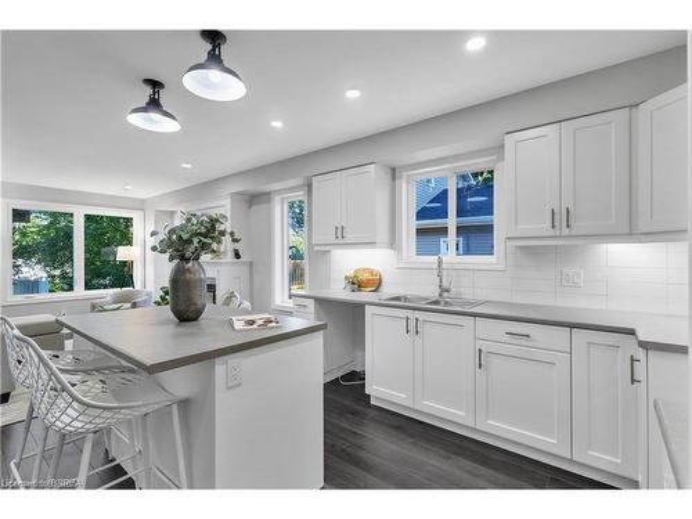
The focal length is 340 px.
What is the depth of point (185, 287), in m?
1.81
